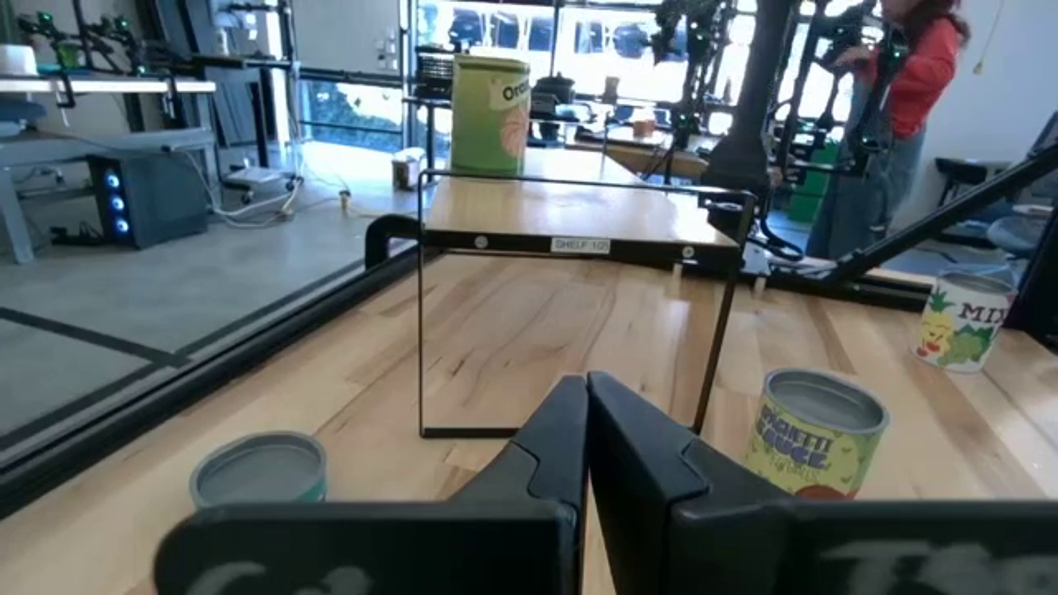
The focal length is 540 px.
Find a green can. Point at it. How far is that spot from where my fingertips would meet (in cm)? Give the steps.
Where the fingertips would meet: pixel (583, 397), depth ≈ 11.0 cm
Green can: pixel (490, 88), depth ≈ 42.5 cm
Ahead = object depth - fingertip depth = 42.5 - 11.0 = 31.5 cm
Right of the fingertips ≈ -4.5 cm
Down from the fingertips ≈ -19.0 cm
Distance = √(ahead² + right² + down²) = √(31.5² + (-4.5)² + (-19.0)²) = 37.1 cm
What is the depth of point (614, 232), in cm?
34.0
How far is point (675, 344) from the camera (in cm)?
52.9
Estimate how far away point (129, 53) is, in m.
3.16
